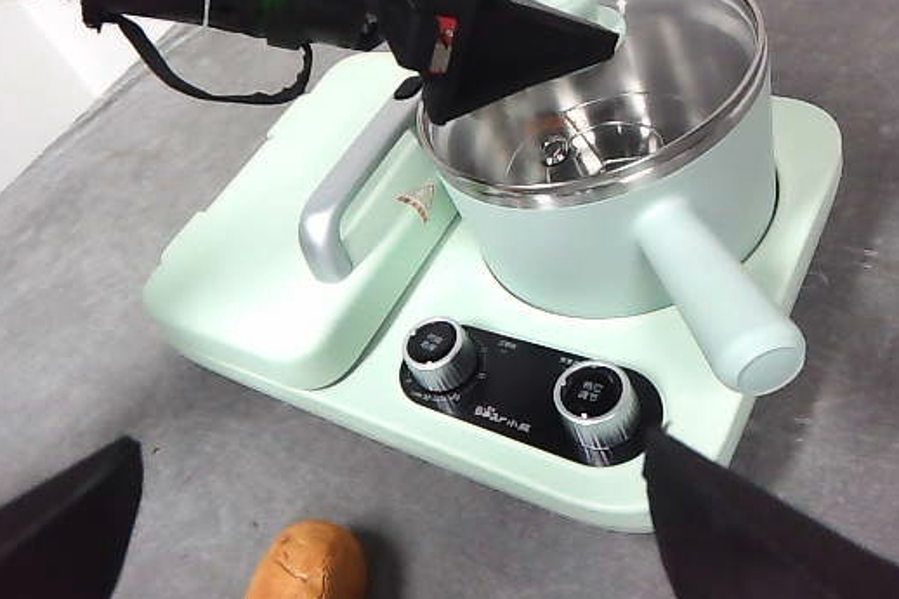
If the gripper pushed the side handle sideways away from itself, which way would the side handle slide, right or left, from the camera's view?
right
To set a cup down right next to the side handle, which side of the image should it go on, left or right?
right
